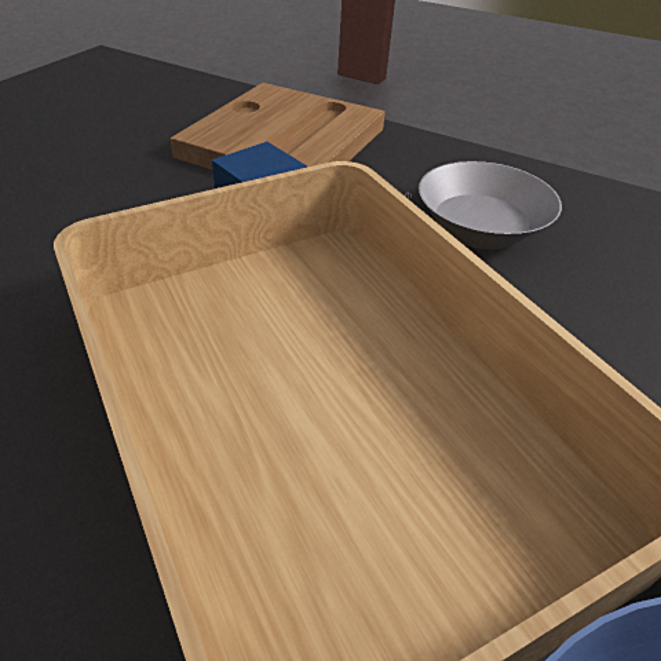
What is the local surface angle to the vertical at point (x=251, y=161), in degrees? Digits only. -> 90
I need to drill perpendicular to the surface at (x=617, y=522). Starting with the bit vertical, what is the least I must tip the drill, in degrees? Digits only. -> 0
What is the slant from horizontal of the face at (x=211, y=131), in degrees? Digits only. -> 0
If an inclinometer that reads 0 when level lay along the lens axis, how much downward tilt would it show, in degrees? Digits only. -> 44
